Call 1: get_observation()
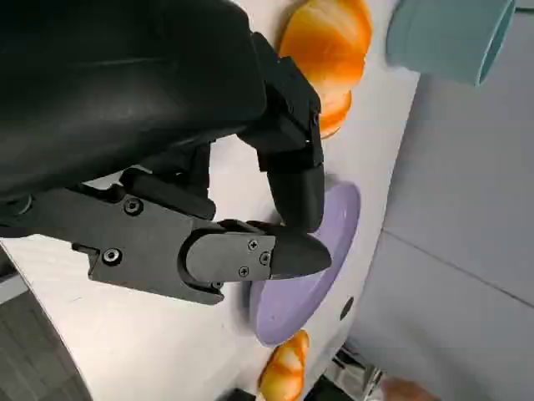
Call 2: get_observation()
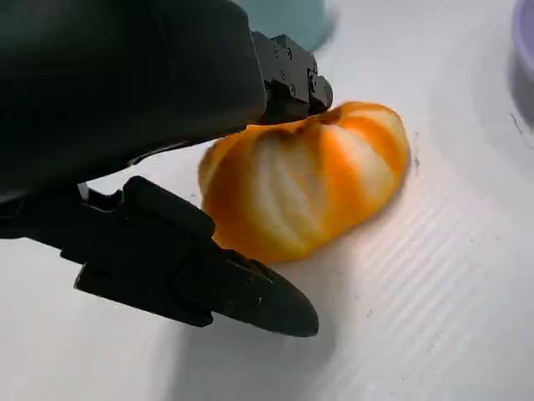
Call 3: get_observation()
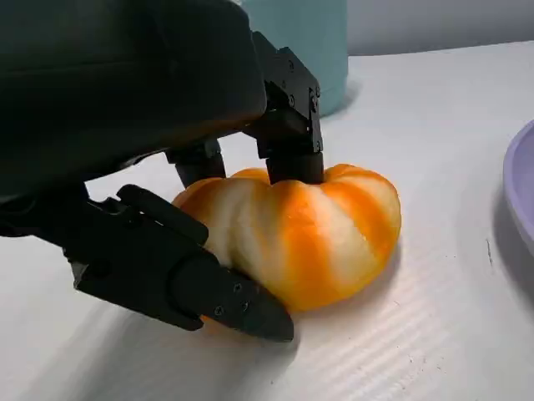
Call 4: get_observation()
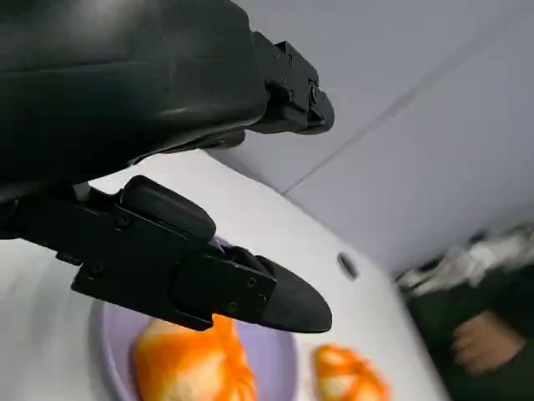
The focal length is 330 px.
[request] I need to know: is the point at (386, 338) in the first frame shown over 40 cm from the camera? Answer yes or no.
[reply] yes
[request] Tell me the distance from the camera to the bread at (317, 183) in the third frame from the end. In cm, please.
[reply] 14.0
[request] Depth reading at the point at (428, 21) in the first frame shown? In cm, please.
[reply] 29.2
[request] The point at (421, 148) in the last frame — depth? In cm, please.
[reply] 51.3
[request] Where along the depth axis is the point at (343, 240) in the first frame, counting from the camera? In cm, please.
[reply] 42.4
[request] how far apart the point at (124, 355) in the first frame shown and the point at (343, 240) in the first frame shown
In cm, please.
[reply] 28.8
